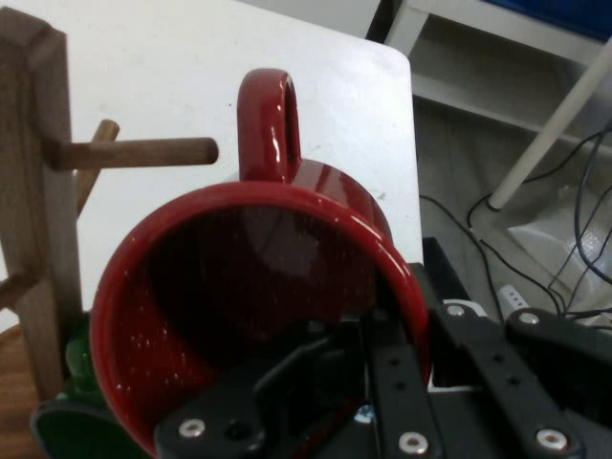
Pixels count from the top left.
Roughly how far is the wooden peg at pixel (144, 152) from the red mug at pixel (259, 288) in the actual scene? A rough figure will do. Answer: 68 millimeters
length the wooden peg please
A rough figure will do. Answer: 55 millimeters
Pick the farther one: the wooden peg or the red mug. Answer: the red mug
